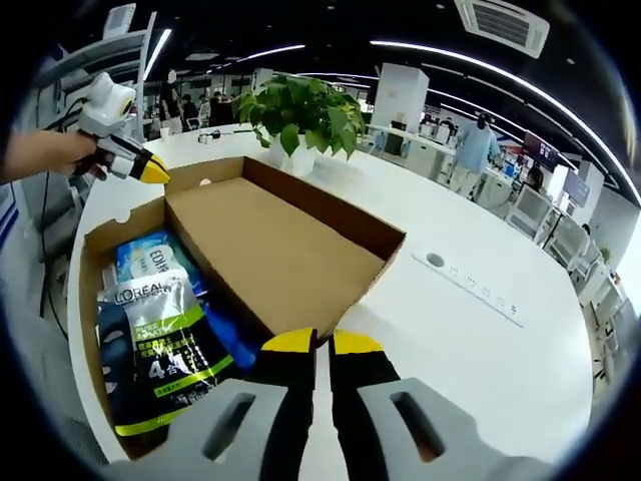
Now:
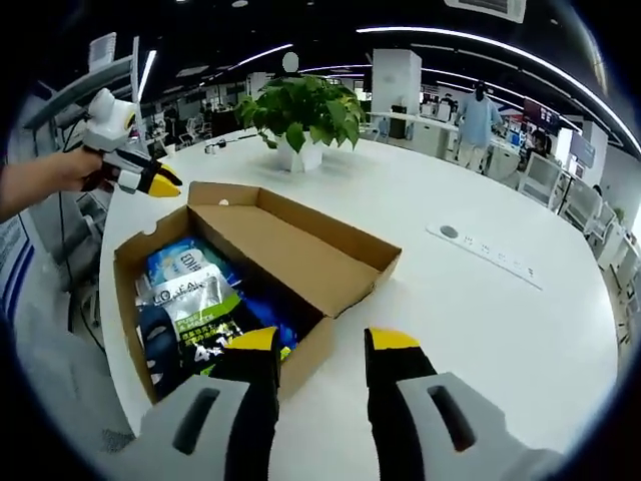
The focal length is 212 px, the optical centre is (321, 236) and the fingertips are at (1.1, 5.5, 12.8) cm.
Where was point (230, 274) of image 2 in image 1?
[197, 281]
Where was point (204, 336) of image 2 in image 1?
[161, 350]
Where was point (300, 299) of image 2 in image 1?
[261, 324]
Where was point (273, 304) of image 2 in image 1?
[237, 324]
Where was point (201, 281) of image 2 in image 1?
[166, 284]
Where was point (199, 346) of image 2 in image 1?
[155, 360]
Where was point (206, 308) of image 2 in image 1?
[167, 317]
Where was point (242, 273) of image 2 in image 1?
[209, 283]
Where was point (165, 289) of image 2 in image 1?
[128, 287]
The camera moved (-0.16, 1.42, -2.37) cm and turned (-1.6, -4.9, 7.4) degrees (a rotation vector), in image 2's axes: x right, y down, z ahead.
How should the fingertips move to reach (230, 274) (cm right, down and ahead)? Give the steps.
Match in image 1: (197, 281)
Lens distortion: too large to triangulate
Depth by eye ≈ 22.7 cm
Right of the camera ≈ -10.6 cm
Down from the camera ≈ 4.3 cm
Offset = (right, down, depth) - fingertips = (-10.6, 4.3, 22.7) - (1.1, 5.5, 12.8) = (-11.7, -1.2, 9.9) cm
If I closed now, would that point be between the fingertips? no
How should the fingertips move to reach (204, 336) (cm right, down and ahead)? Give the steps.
Match in image 1: (161, 350)
Lens distortion: too large to triangulate
Depth by eye ≈ 14.9 cm
Right of the camera ≈ -10.2 cm
Down from the camera ≈ 8.7 cm
Offset = (right, down, depth) - fingertips = (-10.2, 8.7, 14.9) - (1.1, 5.5, 12.8) = (-11.3, 3.2, 2.1) cm
If I closed now, would that point be between the fingertips? no
